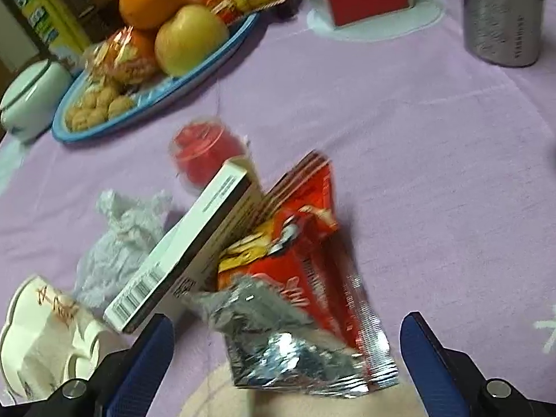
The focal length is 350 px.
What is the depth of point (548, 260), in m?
0.142
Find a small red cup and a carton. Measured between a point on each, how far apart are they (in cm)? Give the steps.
Small red cup: at (205, 149), depth ≈ 21.9 cm
Carton: at (196, 249), depth ≈ 16.7 cm
Offset in the image plane ≈ 6.1 cm
Depth offset = 21.9 − 16.7 = 5.2 cm
Straight-line distance = √(offset in the image plane² + depth offset²) = √(6.1² + 5.2²) = 8.0 cm
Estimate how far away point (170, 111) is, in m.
0.317
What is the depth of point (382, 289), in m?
0.165
